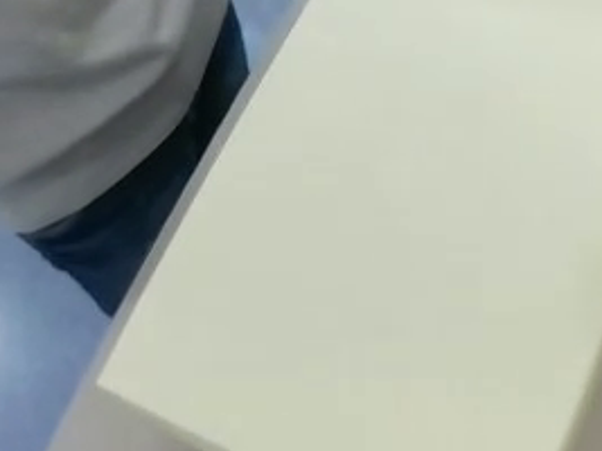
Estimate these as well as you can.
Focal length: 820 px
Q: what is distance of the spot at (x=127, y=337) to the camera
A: 0.396 metres.
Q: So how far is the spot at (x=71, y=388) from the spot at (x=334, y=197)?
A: 1.382 metres.
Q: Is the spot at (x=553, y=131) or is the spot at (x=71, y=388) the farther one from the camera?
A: The spot at (x=71, y=388).
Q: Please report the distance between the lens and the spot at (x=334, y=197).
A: 0.403 metres.
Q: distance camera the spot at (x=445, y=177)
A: 0.393 metres.
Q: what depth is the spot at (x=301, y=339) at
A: 0.374 metres.
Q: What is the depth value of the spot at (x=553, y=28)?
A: 0.416 metres.
